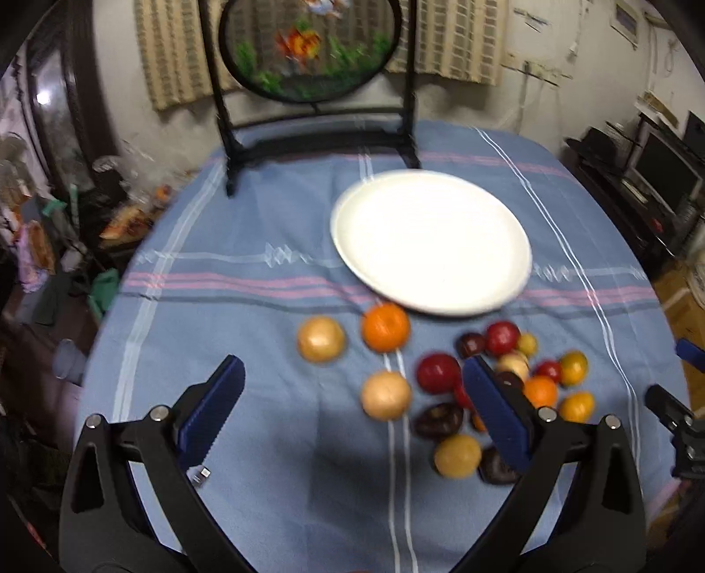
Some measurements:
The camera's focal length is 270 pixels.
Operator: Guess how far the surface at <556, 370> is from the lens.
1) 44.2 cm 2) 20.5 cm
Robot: 2) 20.5 cm
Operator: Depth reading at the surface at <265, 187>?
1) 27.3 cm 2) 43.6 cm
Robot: 2) 43.6 cm
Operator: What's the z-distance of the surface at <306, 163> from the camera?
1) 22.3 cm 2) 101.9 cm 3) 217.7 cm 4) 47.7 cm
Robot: 4) 47.7 cm
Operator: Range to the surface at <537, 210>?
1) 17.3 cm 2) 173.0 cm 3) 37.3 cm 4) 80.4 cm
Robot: 3) 37.3 cm
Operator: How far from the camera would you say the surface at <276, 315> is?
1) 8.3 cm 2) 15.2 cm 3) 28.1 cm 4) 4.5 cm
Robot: 3) 28.1 cm
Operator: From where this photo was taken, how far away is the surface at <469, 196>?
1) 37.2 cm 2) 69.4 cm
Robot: 1) 37.2 cm
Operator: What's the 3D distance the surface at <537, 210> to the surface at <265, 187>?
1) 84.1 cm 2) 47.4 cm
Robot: 2) 47.4 cm
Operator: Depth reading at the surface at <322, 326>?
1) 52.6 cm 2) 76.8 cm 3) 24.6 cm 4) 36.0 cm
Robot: 3) 24.6 cm
